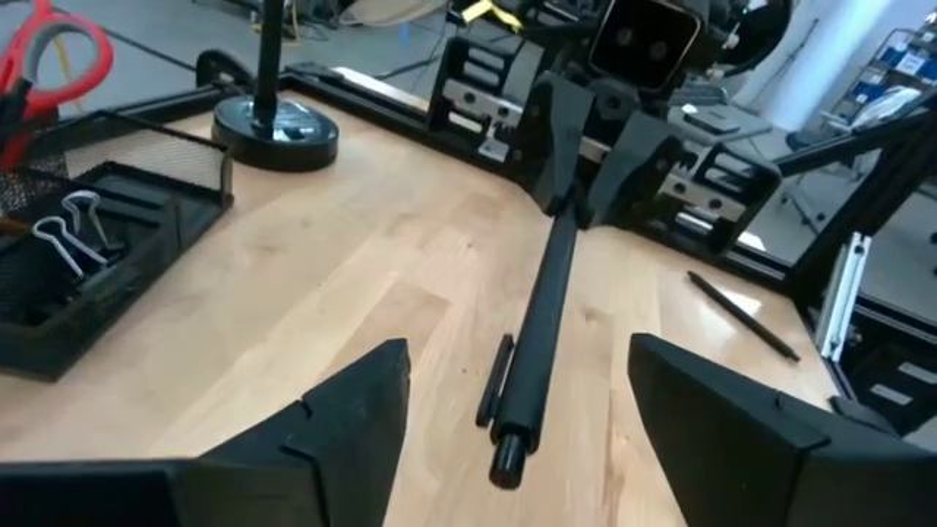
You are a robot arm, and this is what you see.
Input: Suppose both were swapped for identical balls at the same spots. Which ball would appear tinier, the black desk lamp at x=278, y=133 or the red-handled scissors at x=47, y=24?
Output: The black desk lamp
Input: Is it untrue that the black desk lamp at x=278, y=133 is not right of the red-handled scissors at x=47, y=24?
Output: Yes
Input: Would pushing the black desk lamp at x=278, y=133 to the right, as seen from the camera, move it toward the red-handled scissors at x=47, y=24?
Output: No
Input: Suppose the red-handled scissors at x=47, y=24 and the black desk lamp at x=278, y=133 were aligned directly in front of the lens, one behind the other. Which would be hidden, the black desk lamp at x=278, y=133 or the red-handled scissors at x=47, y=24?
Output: The black desk lamp
